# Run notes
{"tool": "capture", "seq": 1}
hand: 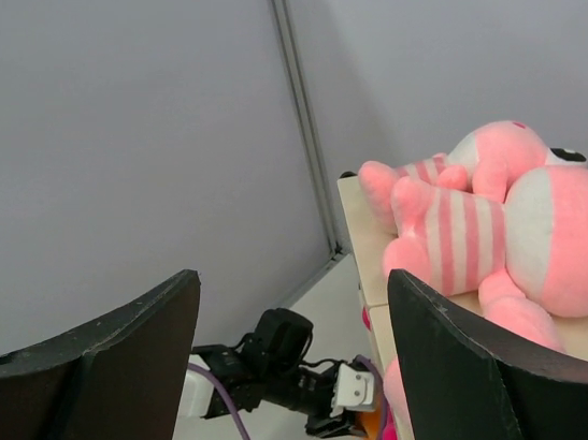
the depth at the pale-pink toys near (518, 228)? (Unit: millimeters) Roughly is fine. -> 294
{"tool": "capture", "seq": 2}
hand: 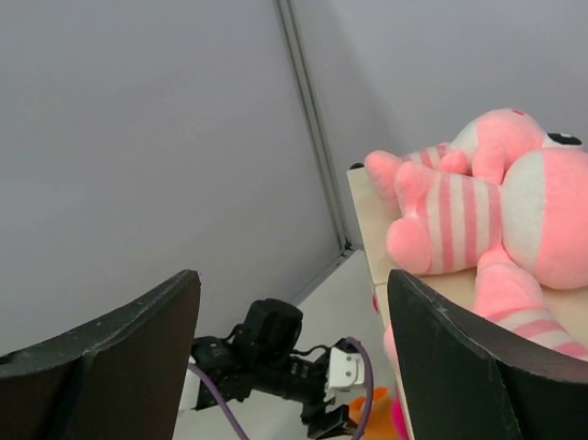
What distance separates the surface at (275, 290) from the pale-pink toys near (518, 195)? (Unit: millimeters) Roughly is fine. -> 792
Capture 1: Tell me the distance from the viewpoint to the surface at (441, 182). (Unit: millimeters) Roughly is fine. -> 362
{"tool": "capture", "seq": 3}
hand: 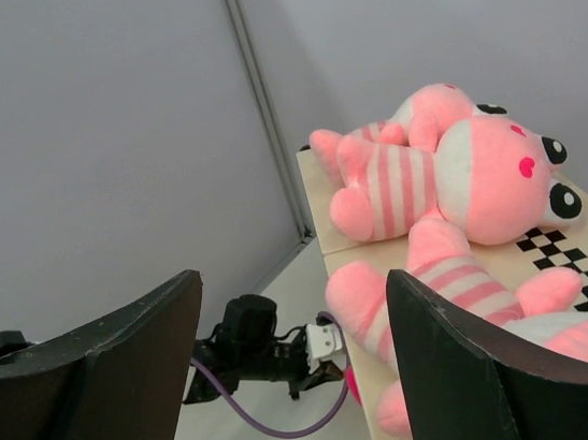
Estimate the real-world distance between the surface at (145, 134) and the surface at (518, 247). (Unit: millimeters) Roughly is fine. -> 677
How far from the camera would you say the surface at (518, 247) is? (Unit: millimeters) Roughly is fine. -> 341
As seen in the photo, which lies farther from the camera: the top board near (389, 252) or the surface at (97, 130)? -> surface at (97, 130)
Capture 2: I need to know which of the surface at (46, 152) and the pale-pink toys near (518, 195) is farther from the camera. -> surface at (46, 152)
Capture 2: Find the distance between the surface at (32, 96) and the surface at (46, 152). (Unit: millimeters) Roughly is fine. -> 84
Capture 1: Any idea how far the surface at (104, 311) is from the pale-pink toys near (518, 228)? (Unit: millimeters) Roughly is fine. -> 692
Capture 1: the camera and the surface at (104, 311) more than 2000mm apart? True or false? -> false
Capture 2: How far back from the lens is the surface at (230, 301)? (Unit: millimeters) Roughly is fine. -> 956
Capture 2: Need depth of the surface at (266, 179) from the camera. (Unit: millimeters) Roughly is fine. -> 948
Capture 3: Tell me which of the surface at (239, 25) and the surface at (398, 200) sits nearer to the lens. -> surface at (398, 200)
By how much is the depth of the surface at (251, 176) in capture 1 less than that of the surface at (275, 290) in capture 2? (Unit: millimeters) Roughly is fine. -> 141
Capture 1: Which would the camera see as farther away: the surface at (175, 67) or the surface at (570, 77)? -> surface at (175, 67)
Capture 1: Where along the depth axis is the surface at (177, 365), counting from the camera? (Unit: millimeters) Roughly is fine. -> 122
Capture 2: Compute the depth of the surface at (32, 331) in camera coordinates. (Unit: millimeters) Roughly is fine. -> 685
